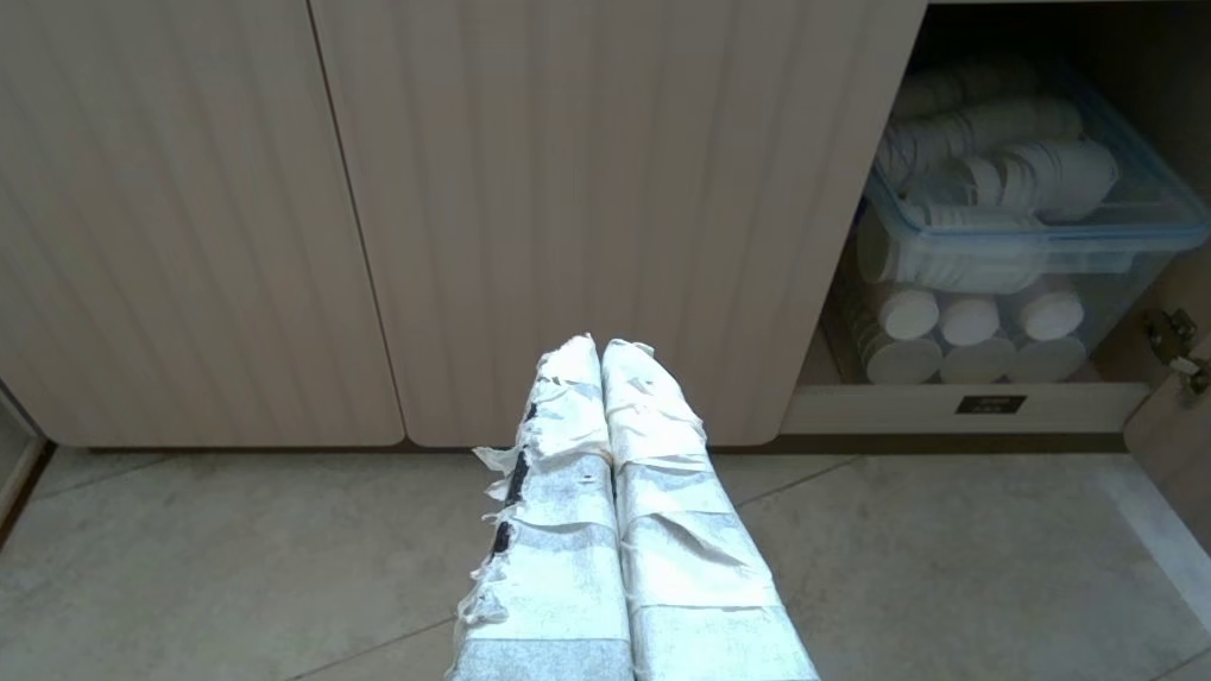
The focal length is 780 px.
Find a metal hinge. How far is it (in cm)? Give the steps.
Location: (1169, 326)
Edges: (1164, 311), (1206, 391)
Apparent span = sqrt((1206 - 1164)**2 + (391 - 311)**2) = 90 px
Physical span ~ 9.5 cm
Distance = focal length * physical span / apparent span = 780 * 9.5 / 90 = 82.3 cm
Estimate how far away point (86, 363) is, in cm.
80.6
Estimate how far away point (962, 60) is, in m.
0.970
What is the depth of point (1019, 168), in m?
0.816
